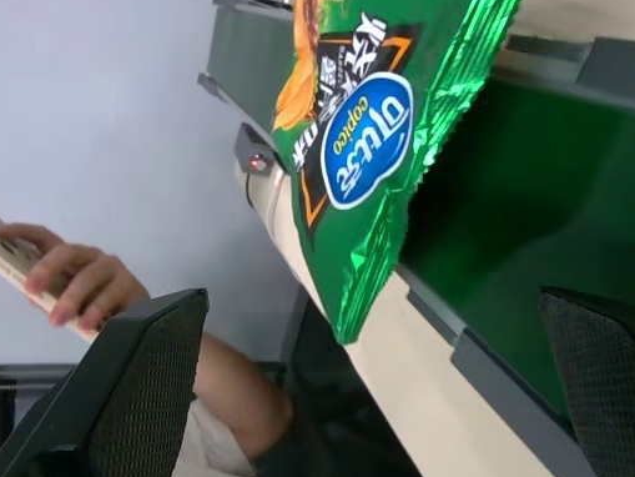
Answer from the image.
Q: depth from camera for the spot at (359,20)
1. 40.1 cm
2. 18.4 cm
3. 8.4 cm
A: 2. 18.4 cm
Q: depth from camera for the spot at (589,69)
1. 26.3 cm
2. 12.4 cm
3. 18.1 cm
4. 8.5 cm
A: 2. 12.4 cm
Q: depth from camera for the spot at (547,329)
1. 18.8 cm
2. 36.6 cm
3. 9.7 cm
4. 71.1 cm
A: 3. 9.7 cm
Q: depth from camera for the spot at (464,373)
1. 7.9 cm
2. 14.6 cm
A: 2. 14.6 cm
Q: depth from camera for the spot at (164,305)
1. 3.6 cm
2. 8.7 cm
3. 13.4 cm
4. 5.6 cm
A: 2. 8.7 cm
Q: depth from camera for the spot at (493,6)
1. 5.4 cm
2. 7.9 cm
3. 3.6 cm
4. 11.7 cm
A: 4. 11.7 cm
